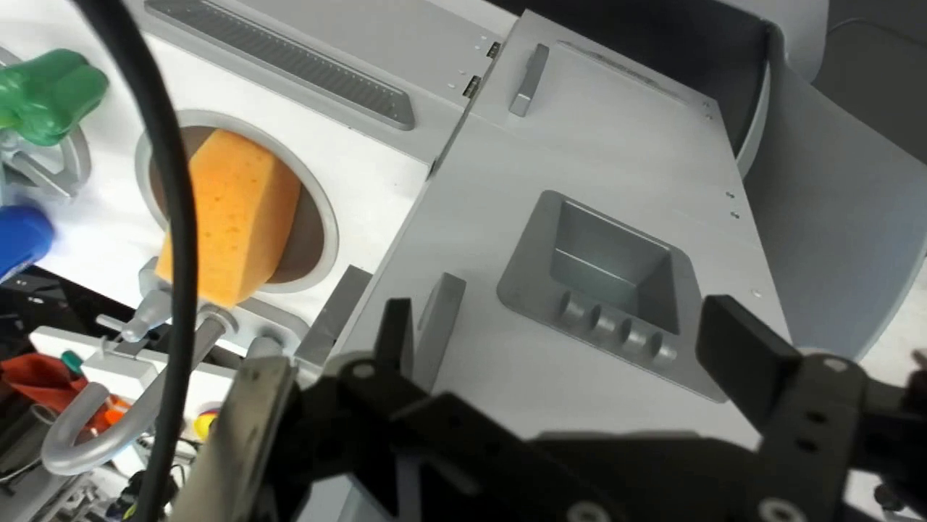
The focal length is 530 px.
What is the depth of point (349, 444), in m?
0.115
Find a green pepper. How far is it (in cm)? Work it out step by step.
Location: (53, 85)
Endpoints: (54, 50), (54, 145)
Size in pixels = 145 - 50 = 95 px
True size ≈ 6.1 cm
Depth = focal length * true size / size in pixels = 530 * 6.1 / 95 = 34.0 cm
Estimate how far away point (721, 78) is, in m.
0.644
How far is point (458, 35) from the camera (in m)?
0.508
